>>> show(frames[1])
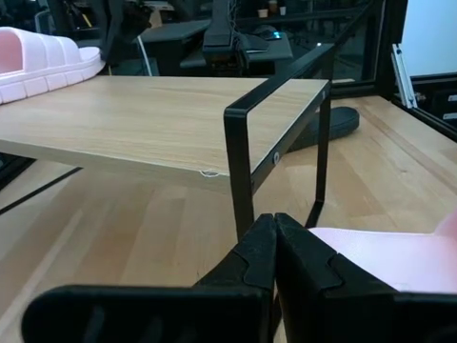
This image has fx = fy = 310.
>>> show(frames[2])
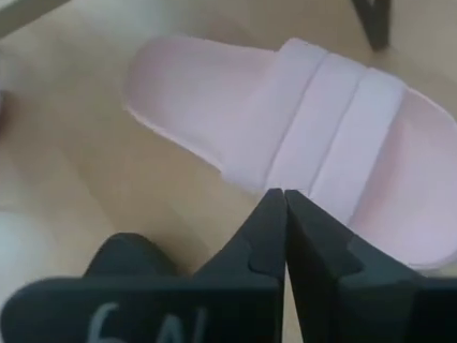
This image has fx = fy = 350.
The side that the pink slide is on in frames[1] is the left.
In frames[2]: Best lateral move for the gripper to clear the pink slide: left.
